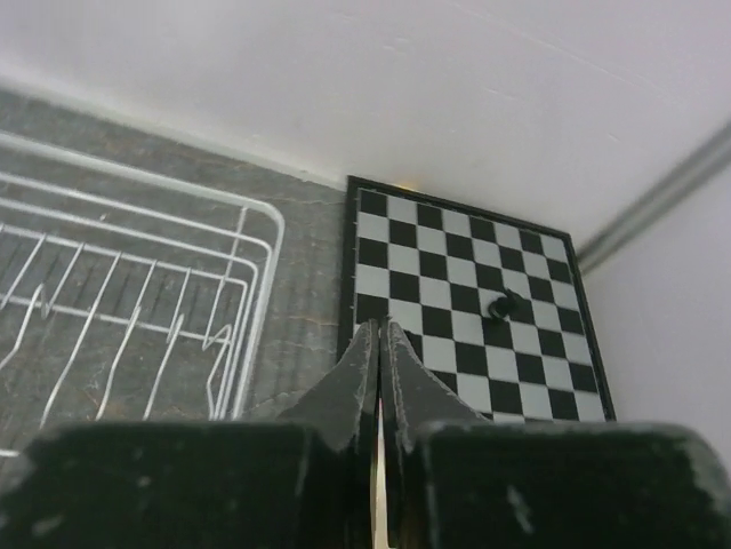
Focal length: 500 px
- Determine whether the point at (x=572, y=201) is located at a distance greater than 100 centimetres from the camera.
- no
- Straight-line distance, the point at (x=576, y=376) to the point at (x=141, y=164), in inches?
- about 20 inches
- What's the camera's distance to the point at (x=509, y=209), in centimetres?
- about 63 centimetres
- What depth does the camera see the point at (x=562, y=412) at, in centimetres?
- about 50 centimetres
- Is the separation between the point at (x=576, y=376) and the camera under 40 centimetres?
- no
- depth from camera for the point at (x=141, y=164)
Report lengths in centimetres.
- about 52 centimetres
